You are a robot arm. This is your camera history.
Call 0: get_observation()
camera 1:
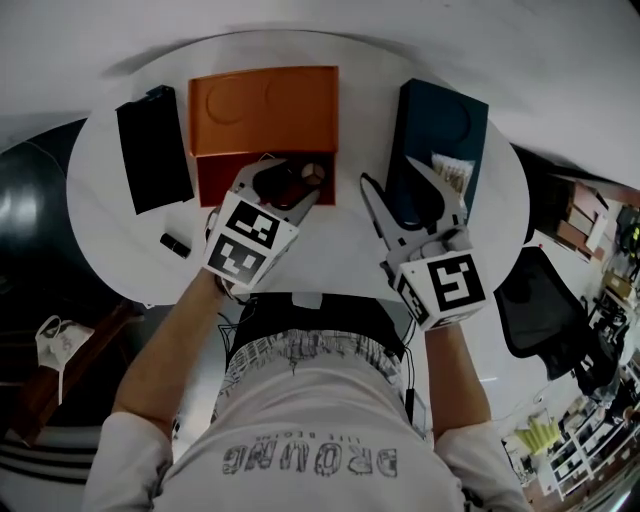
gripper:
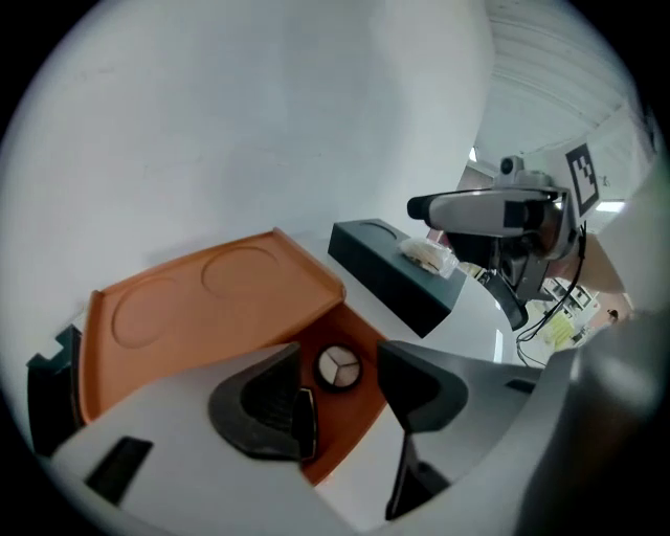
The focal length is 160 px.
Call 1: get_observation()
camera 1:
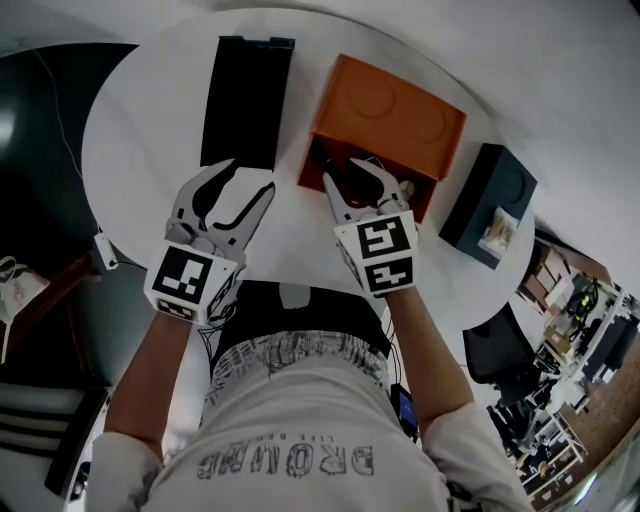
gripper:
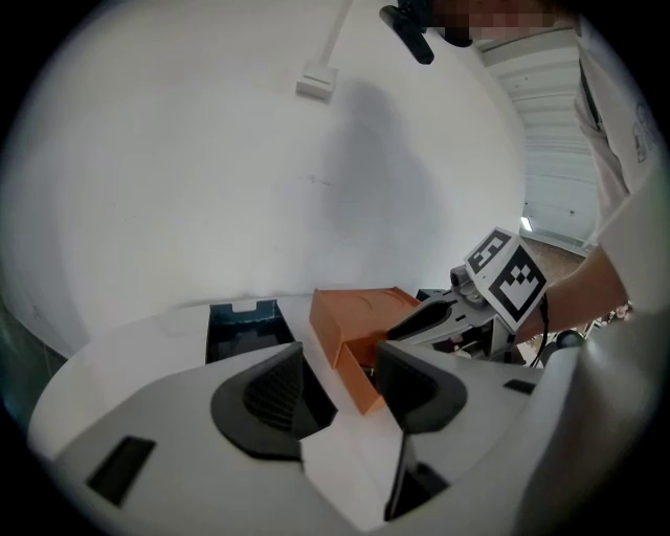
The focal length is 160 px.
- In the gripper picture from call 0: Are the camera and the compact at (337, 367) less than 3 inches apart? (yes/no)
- No.
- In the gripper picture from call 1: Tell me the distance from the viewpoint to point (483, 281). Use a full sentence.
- The range from the camera to point (483, 281) is 4.4 inches.
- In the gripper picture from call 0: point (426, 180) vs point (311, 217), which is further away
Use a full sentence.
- Measured from the camera, the farther of point (426, 180) and point (311, 217) is point (426, 180).
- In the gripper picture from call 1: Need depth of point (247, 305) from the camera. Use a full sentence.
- The camera sees point (247, 305) at a depth of 11.1 inches.
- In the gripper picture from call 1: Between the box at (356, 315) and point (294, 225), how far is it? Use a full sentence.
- From point (294, 225) to the box at (356, 315) it is 10.3 inches.
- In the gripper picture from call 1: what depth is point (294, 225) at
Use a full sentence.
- Point (294, 225) appears at a camera distance of 15.1 inches.
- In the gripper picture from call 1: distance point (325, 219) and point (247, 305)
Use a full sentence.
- The straight-line distance between point (325, 219) and point (247, 305) is 10.9 inches.
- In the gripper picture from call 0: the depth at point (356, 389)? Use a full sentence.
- The distance between the lens and point (356, 389) is 5.5 inches.
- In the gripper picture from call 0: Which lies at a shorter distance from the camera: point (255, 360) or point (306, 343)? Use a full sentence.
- Point (255, 360) and point (306, 343) differ in depth, and the closer of them is point (255, 360).
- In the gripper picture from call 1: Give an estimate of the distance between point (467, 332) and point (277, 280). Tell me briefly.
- Straight-line distance, point (467, 332) to point (277, 280): 16.3 inches.
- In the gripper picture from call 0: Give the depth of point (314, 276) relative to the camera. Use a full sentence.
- The depth at point (314, 276) is 6.5 inches.
